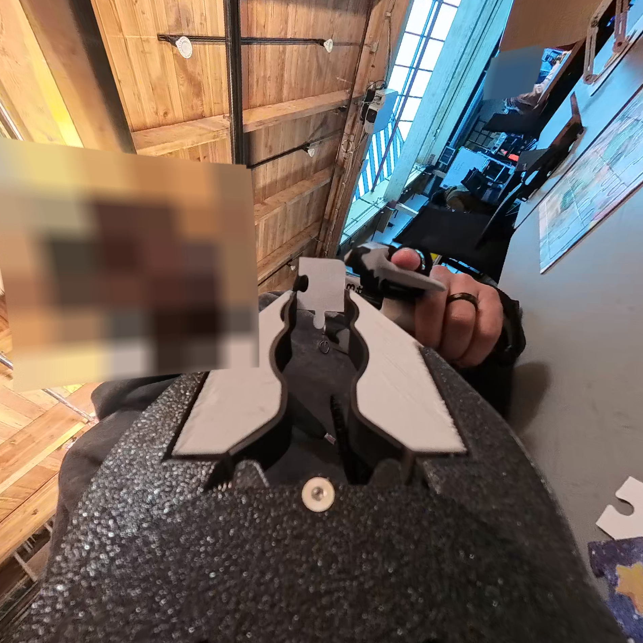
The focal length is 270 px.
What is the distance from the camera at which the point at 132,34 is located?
6.545 ft

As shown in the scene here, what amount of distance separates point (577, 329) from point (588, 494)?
0.454 ft

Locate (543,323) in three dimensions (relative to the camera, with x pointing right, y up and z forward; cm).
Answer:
(22.6, -0.2, 27.7)

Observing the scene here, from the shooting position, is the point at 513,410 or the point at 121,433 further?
the point at 121,433

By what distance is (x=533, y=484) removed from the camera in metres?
0.06

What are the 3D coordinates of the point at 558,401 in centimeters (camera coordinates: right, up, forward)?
(17.1, -5.8, 19.6)

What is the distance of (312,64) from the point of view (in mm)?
3656

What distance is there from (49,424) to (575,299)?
14.255 feet

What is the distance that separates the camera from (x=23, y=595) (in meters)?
3.25

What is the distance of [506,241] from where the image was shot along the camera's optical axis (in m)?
1.00

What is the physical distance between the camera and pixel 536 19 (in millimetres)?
769

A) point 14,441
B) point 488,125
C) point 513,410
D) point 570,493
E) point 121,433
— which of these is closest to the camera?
point 570,493

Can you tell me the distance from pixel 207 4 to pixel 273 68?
1019 mm

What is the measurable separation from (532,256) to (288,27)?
13.741 feet

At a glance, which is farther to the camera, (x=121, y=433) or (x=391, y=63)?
(x=391, y=63)

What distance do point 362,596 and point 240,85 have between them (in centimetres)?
338.7

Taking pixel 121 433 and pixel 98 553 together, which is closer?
pixel 98 553

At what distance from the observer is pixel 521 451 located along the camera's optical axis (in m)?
0.06

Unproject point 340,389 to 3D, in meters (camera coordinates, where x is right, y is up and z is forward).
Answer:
(0.027, -0.094, 0.376)

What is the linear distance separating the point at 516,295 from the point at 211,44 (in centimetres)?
350.6

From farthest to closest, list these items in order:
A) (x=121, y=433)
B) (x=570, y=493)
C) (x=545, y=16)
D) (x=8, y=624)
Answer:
1. (x=8, y=624)
2. (x=545, y=16)
3. (x=121, y=433)
4. (x=570, y=493)

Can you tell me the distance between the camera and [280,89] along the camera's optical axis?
3.43m

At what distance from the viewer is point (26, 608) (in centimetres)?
325.1
